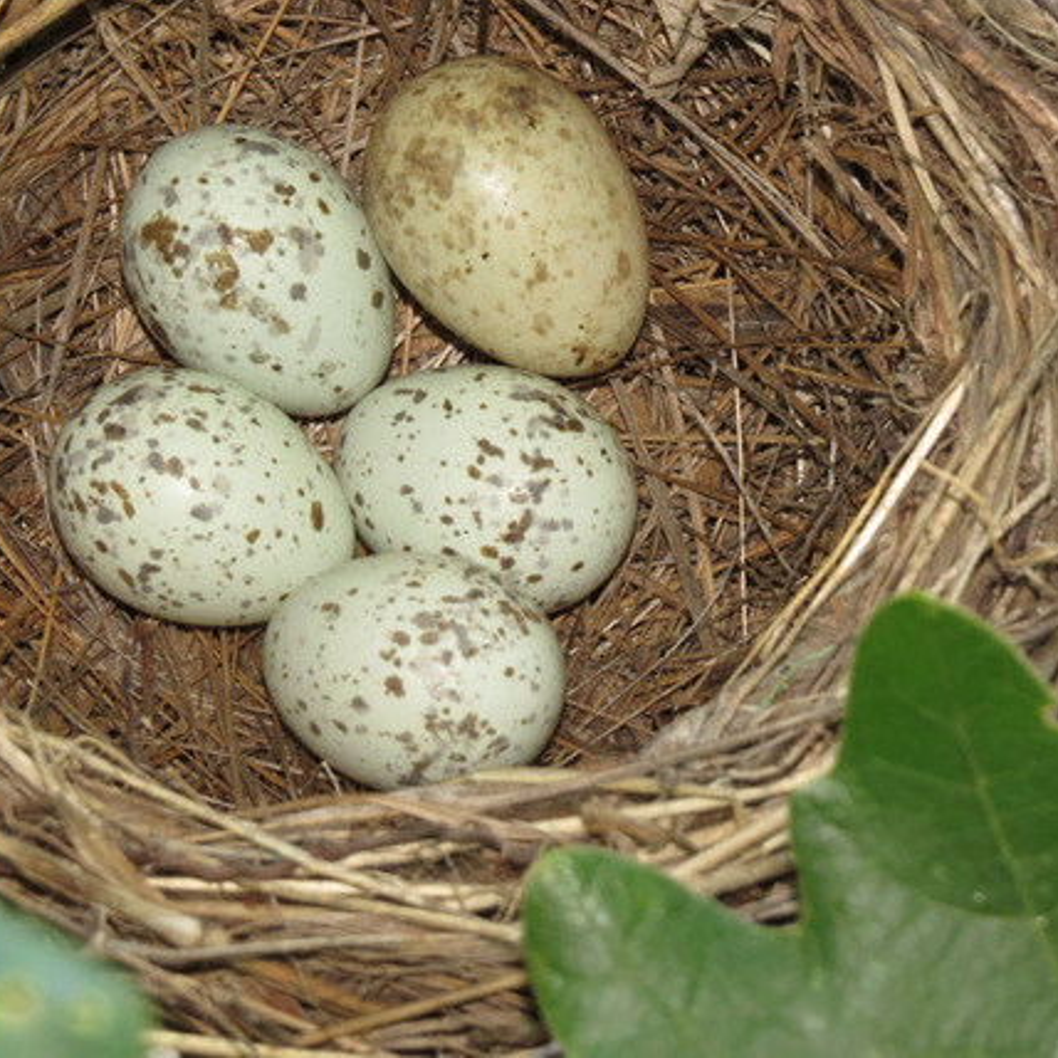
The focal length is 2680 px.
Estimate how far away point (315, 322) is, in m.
0.201
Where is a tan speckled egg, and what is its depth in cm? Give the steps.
Pixel: (510, 216)
Edges: (416, 77), (611, 364)
Apparent size = √((611 - 416)² + (364 - 77)²) = 347 px
Actual size ≈ 2.6 cm
Depth = focal length × actual size / apparent size = 2680 × 2.6 / 347 = 20.1 cm
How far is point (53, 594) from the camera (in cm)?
20.0
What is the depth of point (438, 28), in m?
0.212
